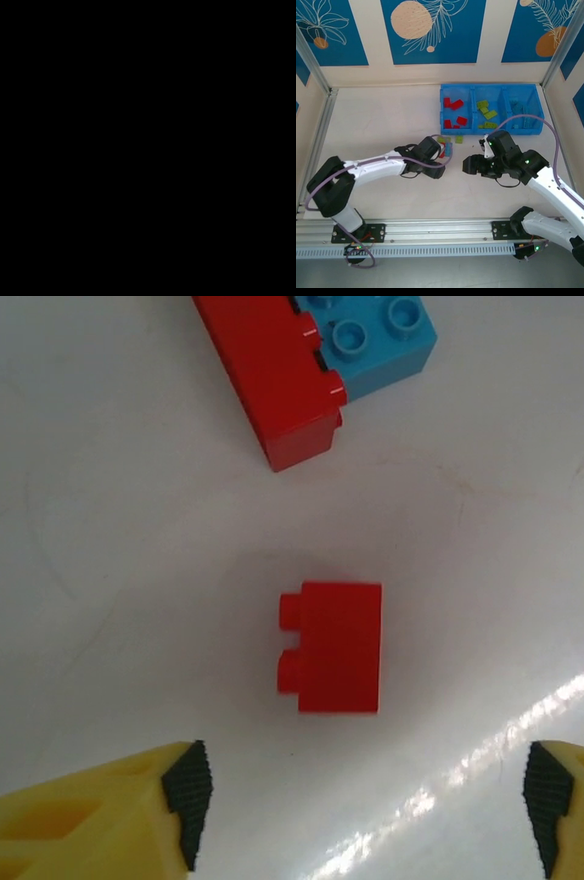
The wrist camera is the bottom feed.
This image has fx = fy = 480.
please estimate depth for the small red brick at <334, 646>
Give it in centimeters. 11.3 cm
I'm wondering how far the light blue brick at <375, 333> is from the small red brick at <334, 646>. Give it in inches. 3.3 in
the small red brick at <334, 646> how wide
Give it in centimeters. 2.0 cm
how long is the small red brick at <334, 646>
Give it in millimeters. 31 mm
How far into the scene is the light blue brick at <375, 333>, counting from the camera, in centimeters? 12.7 cm
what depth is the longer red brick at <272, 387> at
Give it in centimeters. 11.3 cm
